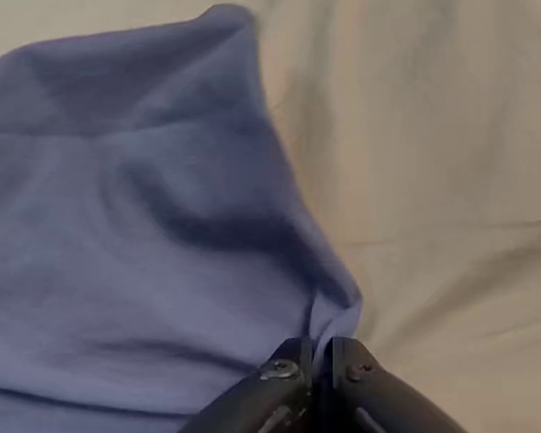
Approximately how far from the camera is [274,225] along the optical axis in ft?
0.422

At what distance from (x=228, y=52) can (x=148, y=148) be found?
5.4cm

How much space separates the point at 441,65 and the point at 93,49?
167mm

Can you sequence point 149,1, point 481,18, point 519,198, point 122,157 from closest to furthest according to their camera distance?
1. point 519,198
2. point 122,157
3. point 481,18
4. point 149,1

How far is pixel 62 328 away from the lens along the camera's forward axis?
0.127 metres

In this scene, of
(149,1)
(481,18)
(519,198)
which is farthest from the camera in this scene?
(149,1)

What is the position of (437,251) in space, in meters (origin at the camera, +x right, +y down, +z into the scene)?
(0.057, 0.013, 0.128)

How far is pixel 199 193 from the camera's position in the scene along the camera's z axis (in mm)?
138

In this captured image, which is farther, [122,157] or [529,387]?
[122,157]

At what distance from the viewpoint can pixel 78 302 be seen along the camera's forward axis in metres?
0.130

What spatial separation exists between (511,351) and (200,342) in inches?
3.91

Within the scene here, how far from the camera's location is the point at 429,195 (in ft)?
0.449

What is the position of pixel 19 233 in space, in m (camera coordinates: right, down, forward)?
(-0.104, 0.009, 0.145)

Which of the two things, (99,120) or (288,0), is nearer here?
(99,120)

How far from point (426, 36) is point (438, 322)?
140 mm

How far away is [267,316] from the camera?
4.80 inches

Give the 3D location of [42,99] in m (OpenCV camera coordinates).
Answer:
(-0.114, -0.054, 0.171)

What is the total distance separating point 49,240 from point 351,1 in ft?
0.623

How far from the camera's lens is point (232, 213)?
0.132m

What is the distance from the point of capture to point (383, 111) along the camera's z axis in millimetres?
156

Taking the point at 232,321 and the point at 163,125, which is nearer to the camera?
the point at 232,321

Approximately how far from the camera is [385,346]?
0.117m

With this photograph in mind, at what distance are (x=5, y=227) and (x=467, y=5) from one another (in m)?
0.259
